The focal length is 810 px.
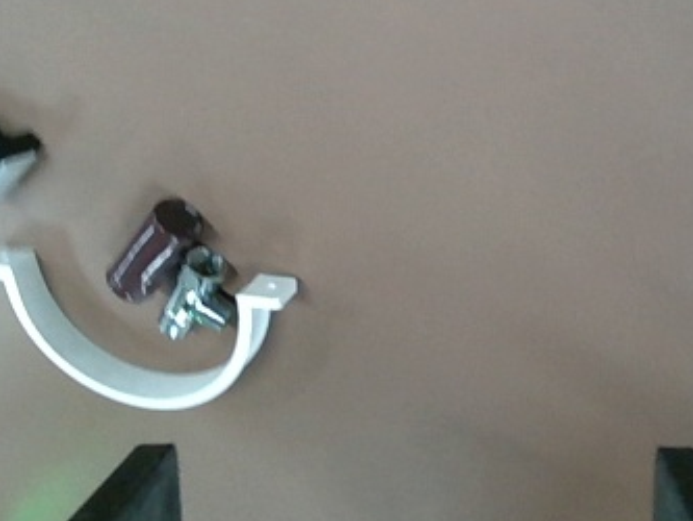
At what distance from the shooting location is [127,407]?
1.858ft

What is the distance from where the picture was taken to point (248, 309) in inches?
18.18

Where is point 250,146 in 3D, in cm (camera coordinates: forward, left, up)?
(43.9, 5.0, 6.1)

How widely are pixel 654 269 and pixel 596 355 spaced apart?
2.43 inches

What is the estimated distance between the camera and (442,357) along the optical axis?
18.28 inches

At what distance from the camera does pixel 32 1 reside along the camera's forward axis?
1.442 ft

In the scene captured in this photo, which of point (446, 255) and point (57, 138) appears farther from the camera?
point (57, 138)

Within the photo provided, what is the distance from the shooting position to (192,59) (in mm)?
425

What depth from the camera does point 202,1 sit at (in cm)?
40.7

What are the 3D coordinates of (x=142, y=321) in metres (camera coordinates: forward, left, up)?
(0.526, 0.123, -0.037)

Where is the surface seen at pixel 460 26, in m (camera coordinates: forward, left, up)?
(0.369, -0.054, 0.110)

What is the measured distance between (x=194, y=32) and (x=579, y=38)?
0.638 feet

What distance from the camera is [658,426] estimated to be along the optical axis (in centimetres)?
44.0

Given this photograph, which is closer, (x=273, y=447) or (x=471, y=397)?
(x=471, y=397)

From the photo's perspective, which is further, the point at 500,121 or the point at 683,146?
the point at 500,121

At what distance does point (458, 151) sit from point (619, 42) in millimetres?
96

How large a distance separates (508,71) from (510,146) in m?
0.038

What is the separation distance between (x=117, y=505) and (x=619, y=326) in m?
0.331

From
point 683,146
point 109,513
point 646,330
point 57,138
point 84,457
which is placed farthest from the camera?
point 84,457

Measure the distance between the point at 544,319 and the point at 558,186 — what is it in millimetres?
79

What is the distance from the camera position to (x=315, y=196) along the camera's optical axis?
1.445 ft

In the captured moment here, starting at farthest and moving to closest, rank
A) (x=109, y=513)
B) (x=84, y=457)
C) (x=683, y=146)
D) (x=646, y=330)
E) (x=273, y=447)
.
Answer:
(x=84, y=457) → (x=273, y=447) → (x=646, y=330) → (x=683, y=146) → (x=109, y=513)

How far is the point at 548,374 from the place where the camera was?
446mm
